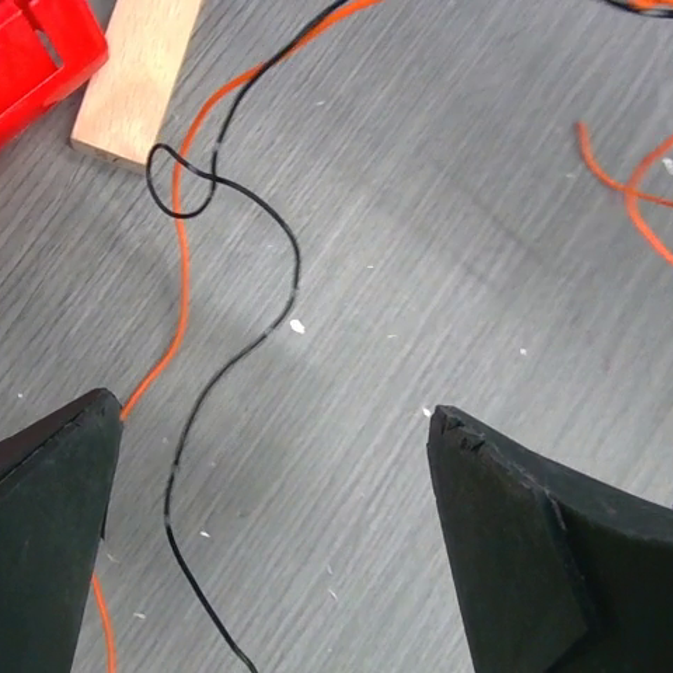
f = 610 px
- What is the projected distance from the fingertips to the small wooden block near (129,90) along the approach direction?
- Ignoring sideways offset, the small wooden block near (129,90) is ahead of the fingertips along the gripper's pointing direction by 9.9 centimeters.
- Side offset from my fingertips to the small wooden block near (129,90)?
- Lining my fingers up with the small wooden block near (129,90) takes a sideways move of 4.5 centimeters to the left.
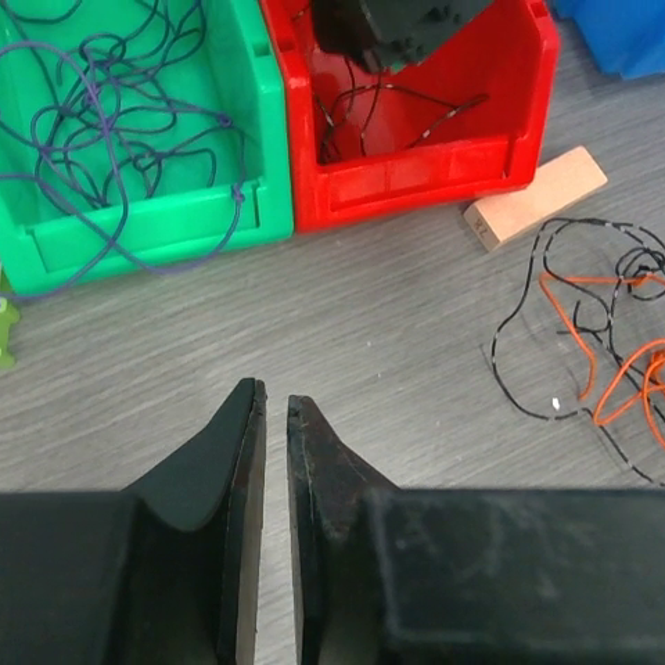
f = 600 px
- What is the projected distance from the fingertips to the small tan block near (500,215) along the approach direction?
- Ignoring sideways offset, the small tan block near (500,215) is ahead of the fingertips along the gripper's pointing direction by 15.3 centimeters.
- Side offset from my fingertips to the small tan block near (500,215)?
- Lining my fingers up with the small tan block near (500,215) takes a sideways move of 11.0 centimeters to the right.
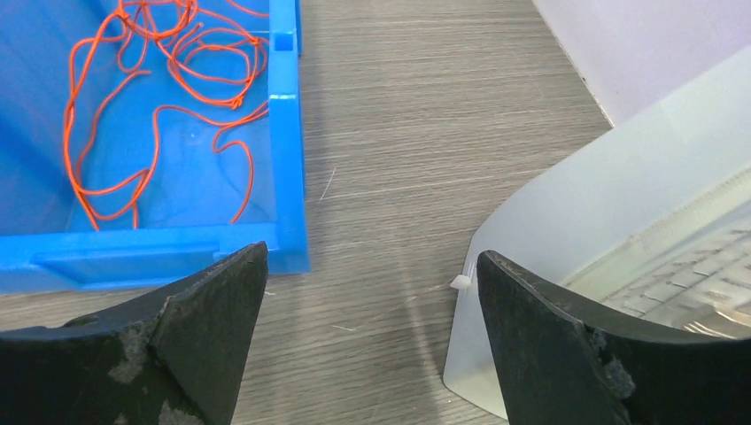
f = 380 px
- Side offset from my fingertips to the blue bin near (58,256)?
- Lining my fingers up with the blue bin near (58,256) takes a sideways move of 13.0 centimeters to the left.
